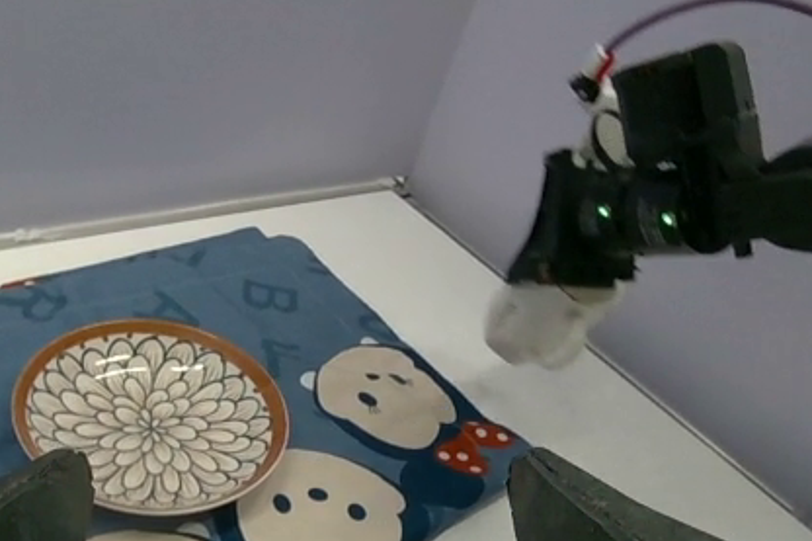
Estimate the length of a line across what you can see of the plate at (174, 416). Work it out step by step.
Actual size ~ 20.4 cm
Edges: (12, 407), (288, 428)
Apparent size = sqrt((288 - 12)**2 + (428 - 407)**2) = 277 px
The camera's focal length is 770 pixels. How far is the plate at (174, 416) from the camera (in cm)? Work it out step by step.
Distance from the camera = focal length * actual size / apparent size = 770 * 20.4 / 277 = 56.7 cm
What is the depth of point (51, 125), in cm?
72.0
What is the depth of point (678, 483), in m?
0.738
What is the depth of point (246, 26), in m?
0.776
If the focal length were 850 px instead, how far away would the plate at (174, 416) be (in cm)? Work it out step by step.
Distance from the camera = focal length * actual size / apparent size = 850 * 20.4 / 277 = 62.6 cm
